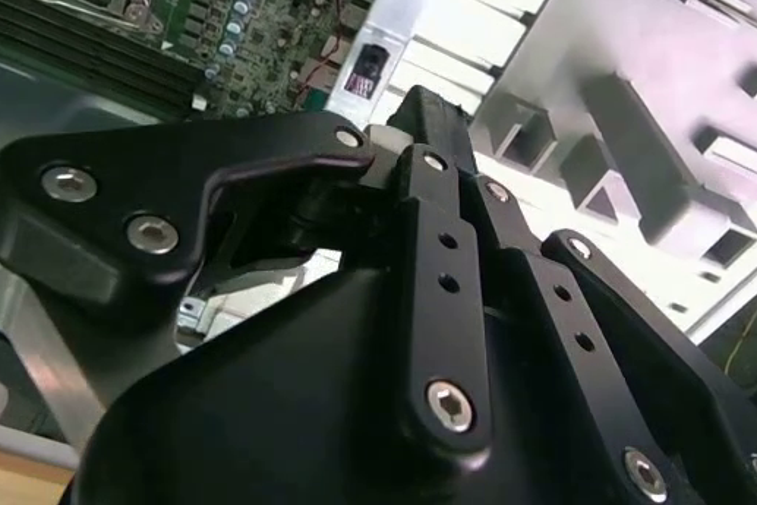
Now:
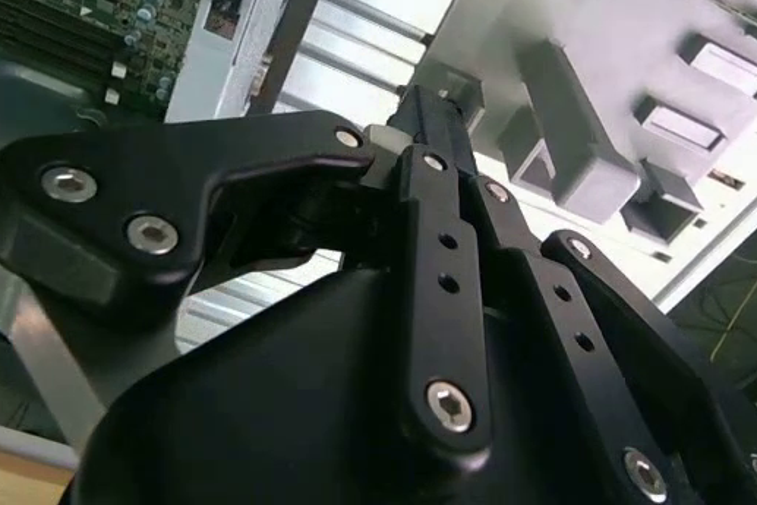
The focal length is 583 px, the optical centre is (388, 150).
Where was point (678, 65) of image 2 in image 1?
[741, 97]
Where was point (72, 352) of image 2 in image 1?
on the gripper
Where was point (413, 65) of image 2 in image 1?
[481, 95]
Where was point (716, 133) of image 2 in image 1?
out of view
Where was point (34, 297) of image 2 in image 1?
on the gripper
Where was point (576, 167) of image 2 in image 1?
[669, 208]
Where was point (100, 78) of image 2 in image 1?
[179, 110]
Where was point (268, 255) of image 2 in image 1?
on the gripper
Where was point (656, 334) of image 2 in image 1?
on the gripper
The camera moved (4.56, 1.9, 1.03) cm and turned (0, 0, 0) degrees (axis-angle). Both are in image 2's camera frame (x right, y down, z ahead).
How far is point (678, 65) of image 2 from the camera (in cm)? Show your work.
Match in image 1: (741, 97)
Lens distortion: small
With the camera's turn undone = (741, 97) rotated by (0, 0, 0) degrees = (741, 97)
Parallax in x = 741 - 678 = 63 px
Pixels from centre = 741 - 388 = 353 px
Depth = (focal length × move right - pixels from centre × move ahead) / parallax = (583 × 4.56 - 353 × 1.03) / 63 = (2658.48 - 363.59) / 63 = 2294.89 / 63 = 36.4 cm
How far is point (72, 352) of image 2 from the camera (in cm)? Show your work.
Match in image 1: it moves with the camera, so can't triangulate
Estimated depth ≈ 6.7 cm
